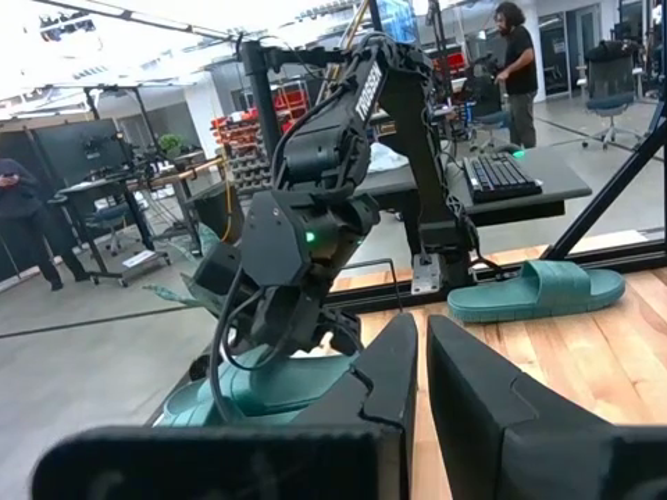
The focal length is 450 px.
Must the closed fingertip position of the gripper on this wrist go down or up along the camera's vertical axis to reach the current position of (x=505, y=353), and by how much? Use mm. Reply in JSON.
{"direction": "down", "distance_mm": 131}

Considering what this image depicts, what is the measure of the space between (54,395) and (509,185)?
287.8 cm

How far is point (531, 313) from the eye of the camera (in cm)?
68.3

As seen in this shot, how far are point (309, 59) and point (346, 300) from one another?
535mm

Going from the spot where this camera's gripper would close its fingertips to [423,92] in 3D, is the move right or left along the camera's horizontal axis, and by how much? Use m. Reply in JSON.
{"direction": "right", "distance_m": 0.101}

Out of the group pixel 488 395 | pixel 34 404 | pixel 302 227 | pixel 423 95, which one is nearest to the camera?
pixel 488 395

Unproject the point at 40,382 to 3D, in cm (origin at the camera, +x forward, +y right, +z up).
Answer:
(303.5, -185.0, -84.7)

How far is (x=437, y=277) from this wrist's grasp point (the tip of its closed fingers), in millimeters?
817

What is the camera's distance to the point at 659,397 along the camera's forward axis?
0.476 m

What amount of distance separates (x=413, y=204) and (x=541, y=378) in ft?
2.356

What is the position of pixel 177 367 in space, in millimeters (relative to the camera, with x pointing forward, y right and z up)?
(2746, -913, -694)

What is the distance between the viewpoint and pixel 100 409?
2539mm

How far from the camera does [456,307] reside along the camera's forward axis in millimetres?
733

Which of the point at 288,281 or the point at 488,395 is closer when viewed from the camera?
the point at 488,395

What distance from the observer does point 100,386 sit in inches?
109.01

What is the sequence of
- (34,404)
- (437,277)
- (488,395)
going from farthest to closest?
(34,404)
(437,277)
(488,395)

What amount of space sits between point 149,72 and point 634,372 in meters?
5.195

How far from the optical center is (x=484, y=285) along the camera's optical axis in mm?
788

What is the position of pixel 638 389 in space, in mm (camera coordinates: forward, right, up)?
(497, 364, -167)

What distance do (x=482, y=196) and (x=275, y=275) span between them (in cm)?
99.5

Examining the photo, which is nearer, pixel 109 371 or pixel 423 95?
pixel 423 95

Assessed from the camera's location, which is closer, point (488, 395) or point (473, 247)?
point (488, 395)

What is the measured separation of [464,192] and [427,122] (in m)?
0.785

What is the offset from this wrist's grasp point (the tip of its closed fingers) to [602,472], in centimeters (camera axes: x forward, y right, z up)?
(-7.3, 0.1, 0.2)

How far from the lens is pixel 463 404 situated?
0.070 meters

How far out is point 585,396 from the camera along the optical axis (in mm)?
512

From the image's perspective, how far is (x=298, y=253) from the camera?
365mm
